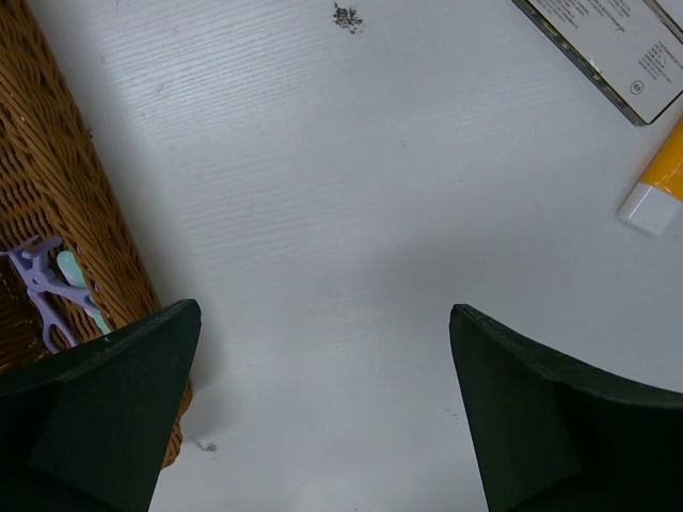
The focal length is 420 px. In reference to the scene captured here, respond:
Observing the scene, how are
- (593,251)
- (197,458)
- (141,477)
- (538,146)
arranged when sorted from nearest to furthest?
1. (141,477)
2. (538,146)
3. (593,251)
4. (197,458)

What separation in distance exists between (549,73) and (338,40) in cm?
14.1

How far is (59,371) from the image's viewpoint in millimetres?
83

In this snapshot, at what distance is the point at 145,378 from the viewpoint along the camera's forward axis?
0.109 meters

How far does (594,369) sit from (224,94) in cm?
27.0

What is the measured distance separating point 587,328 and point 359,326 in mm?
180

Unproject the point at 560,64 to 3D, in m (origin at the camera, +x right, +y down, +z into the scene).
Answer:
(0.148, -0.131, 0.273)

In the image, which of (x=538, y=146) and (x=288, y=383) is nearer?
(x=538, y=146)

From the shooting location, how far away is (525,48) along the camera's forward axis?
0.271 metres

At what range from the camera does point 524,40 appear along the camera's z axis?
10.60 inches

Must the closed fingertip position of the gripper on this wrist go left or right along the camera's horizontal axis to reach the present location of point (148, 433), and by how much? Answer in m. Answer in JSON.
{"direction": "left", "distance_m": 0.045}

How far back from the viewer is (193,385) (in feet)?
1.126

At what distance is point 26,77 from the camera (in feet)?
0.793

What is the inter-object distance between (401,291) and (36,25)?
0.305 metres

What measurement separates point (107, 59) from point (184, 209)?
109 mm

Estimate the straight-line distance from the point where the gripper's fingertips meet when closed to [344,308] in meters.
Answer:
0.175

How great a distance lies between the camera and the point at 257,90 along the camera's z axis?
279 millimetres

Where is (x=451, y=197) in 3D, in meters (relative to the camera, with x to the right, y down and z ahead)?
(0.082, -0.046, 0.299)

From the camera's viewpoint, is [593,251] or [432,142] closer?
[432,142]

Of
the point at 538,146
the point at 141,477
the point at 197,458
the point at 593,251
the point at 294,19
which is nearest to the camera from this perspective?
the point at 141,477

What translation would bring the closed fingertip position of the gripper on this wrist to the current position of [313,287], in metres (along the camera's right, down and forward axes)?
(-0.013, 0.002, 0.169)

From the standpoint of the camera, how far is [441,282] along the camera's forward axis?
316 millimetres

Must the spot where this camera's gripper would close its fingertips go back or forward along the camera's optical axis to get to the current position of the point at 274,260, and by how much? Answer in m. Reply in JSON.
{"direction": "forward", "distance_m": 0.163}

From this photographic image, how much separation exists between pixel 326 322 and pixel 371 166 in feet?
0.405

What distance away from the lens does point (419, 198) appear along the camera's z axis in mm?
299

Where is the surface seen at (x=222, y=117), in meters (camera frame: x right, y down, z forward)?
(-0.079, -0.099, 0.284)

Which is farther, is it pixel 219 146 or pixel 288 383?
pixel 288 383
